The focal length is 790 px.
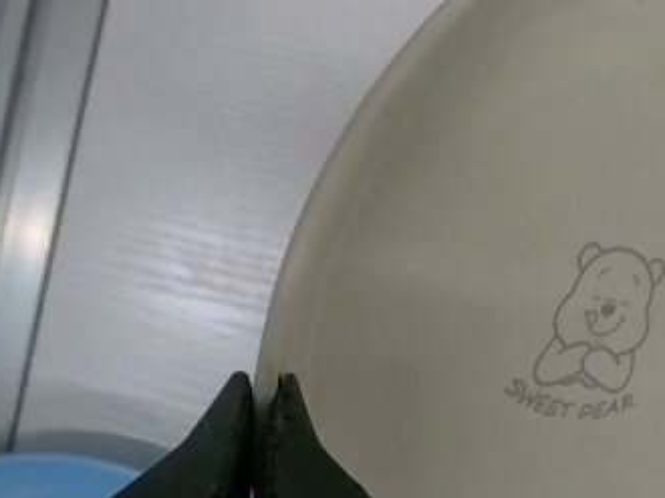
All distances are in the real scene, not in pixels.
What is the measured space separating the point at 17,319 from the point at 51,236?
35 mm

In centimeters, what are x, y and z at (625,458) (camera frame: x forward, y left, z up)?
(19.0, -7.0, -5.0)

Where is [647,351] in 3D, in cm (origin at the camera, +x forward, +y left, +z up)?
(18.4, -7.2, -2.4)

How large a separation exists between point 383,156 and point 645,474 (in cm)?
11.1

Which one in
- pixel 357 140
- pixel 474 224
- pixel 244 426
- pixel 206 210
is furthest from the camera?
pixel 206 210

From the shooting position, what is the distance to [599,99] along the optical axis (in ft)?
0.523

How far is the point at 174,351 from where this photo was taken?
0.294 meters

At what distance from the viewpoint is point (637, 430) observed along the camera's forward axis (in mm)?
189

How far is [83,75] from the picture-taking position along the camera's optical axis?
30.2 cm

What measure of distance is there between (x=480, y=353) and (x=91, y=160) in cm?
18.6

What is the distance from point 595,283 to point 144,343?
0.587ft

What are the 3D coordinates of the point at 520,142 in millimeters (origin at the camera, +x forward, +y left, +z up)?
(156, -36, 20)

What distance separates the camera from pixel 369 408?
0.159 meters

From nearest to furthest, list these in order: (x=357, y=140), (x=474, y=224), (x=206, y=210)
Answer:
(x=357, y=140), (x=474, y=224), (x=206, y=210)

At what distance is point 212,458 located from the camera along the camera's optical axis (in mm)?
99

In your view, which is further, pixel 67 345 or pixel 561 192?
pixel 67 345

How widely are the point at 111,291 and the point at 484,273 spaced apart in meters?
0.176

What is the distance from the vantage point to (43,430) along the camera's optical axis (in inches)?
11.60

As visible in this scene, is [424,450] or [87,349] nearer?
[424,450]

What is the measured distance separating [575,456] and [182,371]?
0.517 feet

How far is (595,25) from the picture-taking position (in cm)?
15.3

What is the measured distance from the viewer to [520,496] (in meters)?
0.181
